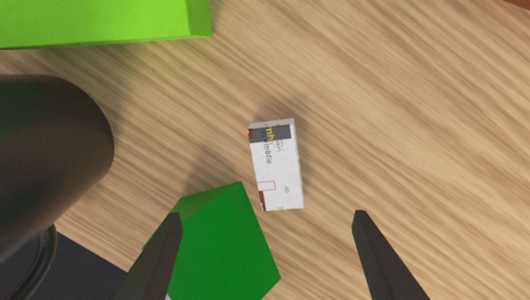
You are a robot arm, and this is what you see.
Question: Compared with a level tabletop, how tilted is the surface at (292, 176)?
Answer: 0 degrees

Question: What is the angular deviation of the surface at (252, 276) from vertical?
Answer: 41 degrees

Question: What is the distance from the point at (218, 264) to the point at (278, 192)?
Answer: 60 millimeters

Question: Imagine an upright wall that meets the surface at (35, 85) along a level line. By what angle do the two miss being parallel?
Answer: 5 degrees

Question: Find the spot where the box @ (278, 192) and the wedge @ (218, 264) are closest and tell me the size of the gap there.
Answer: 10 millimeters

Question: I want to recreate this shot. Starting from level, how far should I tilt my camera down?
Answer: 69 degrees

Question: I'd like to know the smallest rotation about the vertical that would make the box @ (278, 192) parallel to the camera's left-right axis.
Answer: 81 degrees

